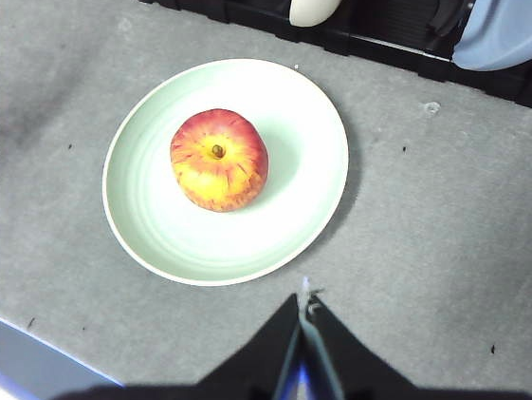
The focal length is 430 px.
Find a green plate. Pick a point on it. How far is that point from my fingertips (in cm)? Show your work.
Where the fingertips would meet: at (304, 304), depth: about 13.4 cm
Green plate: at (302, 204), depth: about 34.7 cm
Forward = object depth - fingertip depth = 34.7 - 13.4 = 21.3 cm
Right of the fingertips: about -0.2 cm
Down from the fingertips: about -4.0 cm
Straight-line distance = sqrt(forward^2 + right^2 + down^2) = sqrt(21.3^2 + (-0.2)^2 + (-4.0)^2) = 21.7 cm
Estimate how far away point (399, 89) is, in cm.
37.3
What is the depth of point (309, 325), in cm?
10.8
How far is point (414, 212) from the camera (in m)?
0.33
